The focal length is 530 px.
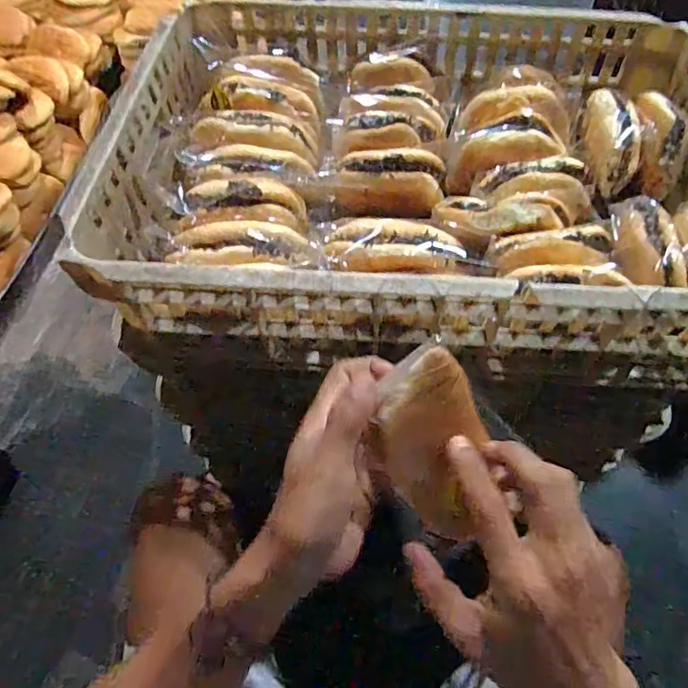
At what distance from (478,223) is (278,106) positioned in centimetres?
27.3

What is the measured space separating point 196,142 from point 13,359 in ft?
2.684

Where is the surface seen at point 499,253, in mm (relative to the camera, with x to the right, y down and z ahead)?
(150, -88, 486)

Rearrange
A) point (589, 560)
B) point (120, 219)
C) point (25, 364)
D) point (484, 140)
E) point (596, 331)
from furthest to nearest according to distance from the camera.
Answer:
point (25, 364), point (484, 140), point (120, 219), point (596, 331), point (589, 560)

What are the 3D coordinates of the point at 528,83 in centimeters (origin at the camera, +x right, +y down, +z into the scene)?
(22.4, -31.4, 60.0)

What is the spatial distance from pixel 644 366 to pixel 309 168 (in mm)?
398

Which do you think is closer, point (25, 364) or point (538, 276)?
point (538, 276)

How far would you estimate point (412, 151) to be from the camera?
1.792ft

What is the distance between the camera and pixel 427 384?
312mm

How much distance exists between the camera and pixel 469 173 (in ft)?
1.917

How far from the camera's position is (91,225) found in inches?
18.09

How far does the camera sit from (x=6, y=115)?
1.186m

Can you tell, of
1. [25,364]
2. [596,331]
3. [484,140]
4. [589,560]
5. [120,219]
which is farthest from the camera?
[25,364]

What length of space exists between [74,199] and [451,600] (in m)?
0.409

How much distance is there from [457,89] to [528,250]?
0.309 metres

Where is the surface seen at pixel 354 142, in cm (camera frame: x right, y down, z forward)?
(1.4, -22.4, 56.7)

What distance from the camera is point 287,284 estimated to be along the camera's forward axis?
1.281 ft

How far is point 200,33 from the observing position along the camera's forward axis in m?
0.620

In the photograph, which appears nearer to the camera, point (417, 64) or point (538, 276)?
point (538, 276)

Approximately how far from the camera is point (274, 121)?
0.565 meters

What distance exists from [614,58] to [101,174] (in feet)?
1.954

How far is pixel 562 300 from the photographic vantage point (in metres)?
0.381

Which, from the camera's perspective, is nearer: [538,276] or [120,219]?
[538,276]
